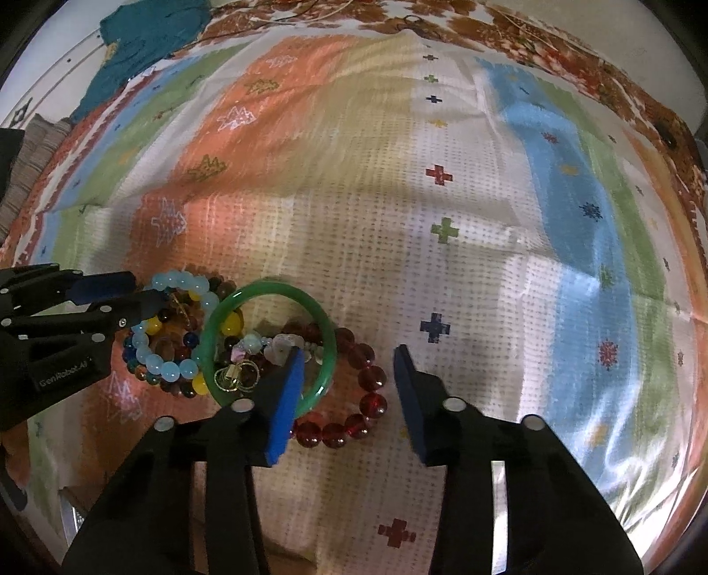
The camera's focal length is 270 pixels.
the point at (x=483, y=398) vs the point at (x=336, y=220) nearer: the point at (x=483, y=398)
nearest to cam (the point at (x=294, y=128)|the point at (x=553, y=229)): the point at (x=553, y=229)
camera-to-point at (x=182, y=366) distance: 0.127m
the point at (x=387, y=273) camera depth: 0.150m
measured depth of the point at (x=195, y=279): 0.143m
